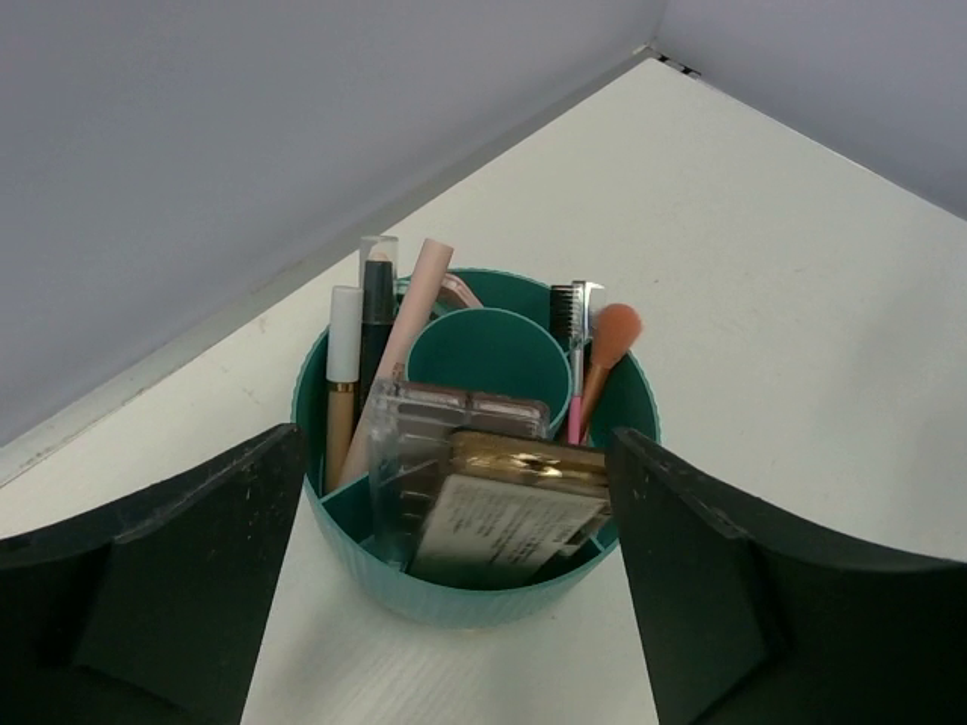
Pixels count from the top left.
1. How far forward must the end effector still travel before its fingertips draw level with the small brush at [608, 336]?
93 millimetres.
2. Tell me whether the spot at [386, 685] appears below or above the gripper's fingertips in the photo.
Below.
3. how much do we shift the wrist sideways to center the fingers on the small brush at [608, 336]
Right 61 millimetres.
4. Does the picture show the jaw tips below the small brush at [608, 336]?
Yes.
